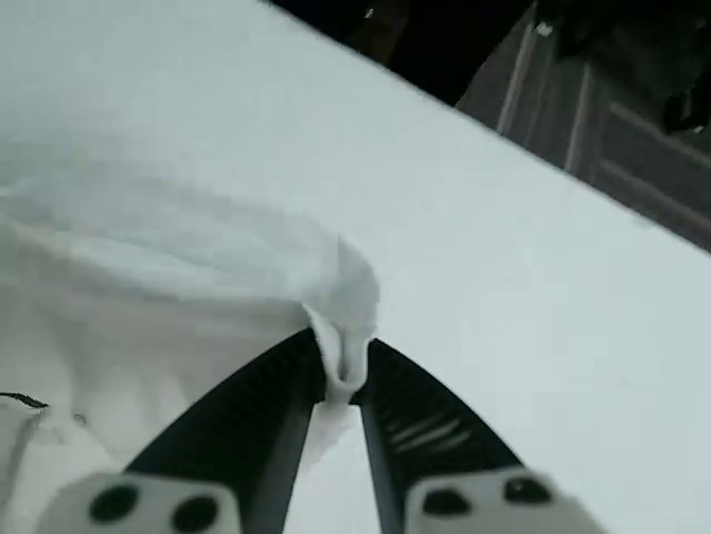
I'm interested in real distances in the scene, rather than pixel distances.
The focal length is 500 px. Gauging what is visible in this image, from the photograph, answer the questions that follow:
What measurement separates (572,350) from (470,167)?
0.166 meters

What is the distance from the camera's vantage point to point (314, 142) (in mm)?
390

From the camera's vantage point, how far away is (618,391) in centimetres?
38.5

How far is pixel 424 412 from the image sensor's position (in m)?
0.100

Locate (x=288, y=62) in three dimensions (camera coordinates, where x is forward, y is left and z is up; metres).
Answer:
(0.409, 0.049, 0.159)

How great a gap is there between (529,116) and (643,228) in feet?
3.795

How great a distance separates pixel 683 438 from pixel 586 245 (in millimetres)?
165

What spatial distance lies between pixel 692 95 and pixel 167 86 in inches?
73.61

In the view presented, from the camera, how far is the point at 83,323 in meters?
0.269

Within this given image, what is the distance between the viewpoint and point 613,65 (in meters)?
1.691

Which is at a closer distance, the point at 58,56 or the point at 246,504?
the point at 246,504

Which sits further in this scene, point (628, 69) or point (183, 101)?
point (628, 69)

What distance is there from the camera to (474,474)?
3.21 inches

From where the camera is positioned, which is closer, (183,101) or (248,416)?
(248,416)

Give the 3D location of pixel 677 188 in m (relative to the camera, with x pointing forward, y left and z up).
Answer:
(1.578, -1.022, 0.220)

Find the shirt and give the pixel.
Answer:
(168,256)

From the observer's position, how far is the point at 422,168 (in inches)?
16.11

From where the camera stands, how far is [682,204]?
1561 millimetres
